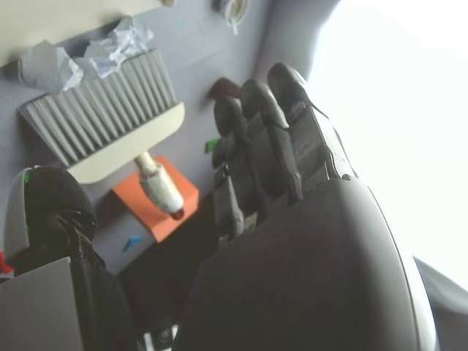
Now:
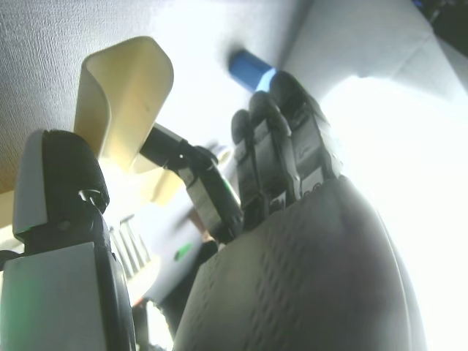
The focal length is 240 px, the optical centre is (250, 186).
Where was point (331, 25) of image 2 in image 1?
out of view
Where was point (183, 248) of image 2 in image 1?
[212, 142]
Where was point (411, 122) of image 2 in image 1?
out of view
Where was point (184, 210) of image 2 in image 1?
[204, 84]
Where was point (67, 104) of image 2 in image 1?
out of view
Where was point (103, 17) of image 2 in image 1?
out of view
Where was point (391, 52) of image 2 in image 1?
out of view
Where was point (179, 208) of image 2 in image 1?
[198, 77]
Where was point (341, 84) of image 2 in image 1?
out of view
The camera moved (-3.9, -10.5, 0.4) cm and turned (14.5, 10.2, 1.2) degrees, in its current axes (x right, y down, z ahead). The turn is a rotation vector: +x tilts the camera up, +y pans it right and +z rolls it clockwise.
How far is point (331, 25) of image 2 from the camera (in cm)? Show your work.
In image 1: out of view, so can't triangulate
Estimated depth ≈ 29.2 cm
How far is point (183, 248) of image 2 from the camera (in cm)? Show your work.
In image 1: (212, 142)
Lens distortion: small
Without the rotation = (212, 142) rotated by (-14.5, -10.2, -1.2) degrees = (167, 204)
Parallax in y = 204 − 248 = -44 px
Pixels from centre = 204 − 186 = 18 px
Depth = (focal length × move down − pixels from centre × move ahead) ÷ parallax = (240 × (-10.5) − 18 × 0.4) ÷ (-44) = (-2520 − 7.2) ÷ (-44) = -2527.2 ÷ (-44) = 57.4 cm
